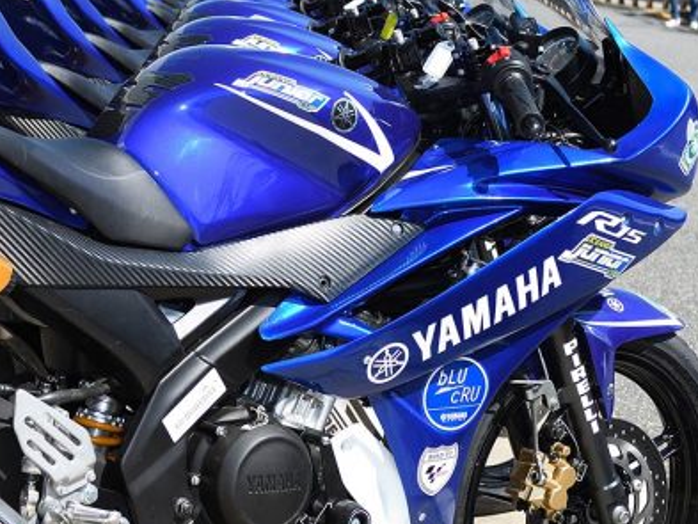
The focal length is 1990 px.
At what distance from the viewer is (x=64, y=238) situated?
3.28m

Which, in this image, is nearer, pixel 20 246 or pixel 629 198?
pixel 20 246

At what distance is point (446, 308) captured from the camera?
12.0ft

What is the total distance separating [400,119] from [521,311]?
1.40ft

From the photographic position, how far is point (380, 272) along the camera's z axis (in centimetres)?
364

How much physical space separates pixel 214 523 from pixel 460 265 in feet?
2.34

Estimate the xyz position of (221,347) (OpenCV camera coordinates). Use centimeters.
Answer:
(-22, 15, 345)

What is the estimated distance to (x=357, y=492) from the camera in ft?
11.8

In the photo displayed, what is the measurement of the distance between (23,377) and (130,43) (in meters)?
5.75

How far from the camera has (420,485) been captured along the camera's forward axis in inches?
145

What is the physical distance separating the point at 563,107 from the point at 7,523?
4.76ft

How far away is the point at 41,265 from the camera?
10.7 ft

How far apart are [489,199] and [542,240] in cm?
13

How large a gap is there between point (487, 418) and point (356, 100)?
2.22 feet

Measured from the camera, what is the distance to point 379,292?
12.1 ft

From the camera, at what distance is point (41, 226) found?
3259mm

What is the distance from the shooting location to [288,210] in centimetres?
356

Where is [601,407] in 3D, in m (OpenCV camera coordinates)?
(0.50, 0.29, 3.98)

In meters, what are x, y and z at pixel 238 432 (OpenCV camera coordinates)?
(-0.19, 0.30, 3.45)
